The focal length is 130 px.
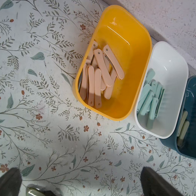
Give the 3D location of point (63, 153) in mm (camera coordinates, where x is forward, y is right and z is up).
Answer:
(313, -88, -132)

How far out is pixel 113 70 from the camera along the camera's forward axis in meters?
0.374

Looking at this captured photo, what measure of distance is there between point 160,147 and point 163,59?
0.276 m

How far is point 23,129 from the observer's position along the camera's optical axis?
0.902ft

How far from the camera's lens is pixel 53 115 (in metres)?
0.304

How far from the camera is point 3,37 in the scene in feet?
0.857

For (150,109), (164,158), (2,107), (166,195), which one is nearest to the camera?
(166,195)

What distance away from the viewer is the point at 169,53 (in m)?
0.422

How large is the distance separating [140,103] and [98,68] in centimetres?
16.7

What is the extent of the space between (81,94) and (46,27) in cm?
17.4

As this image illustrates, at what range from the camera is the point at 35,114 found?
0.286m

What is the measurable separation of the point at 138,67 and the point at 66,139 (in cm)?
26.8

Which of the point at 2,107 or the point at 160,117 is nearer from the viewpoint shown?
the point at 2,107

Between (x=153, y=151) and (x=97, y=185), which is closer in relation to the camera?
(x=97, y=185)

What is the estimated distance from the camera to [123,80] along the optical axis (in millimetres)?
394

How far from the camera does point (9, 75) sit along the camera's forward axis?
265 millimetres

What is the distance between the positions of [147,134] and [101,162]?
180 mm

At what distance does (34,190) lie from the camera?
0.916 feet

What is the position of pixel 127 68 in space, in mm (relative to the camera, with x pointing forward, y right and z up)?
(402, 85, 82)

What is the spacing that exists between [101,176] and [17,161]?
222 mm

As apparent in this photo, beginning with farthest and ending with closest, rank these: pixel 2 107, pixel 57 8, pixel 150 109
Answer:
pixel 150 109 → pixel 57 8 → pixel 2 107

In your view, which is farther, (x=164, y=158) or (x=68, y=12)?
(x=164, y=158)

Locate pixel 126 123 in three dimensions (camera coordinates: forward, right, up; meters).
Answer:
(0.398, 0.083, -0.073)
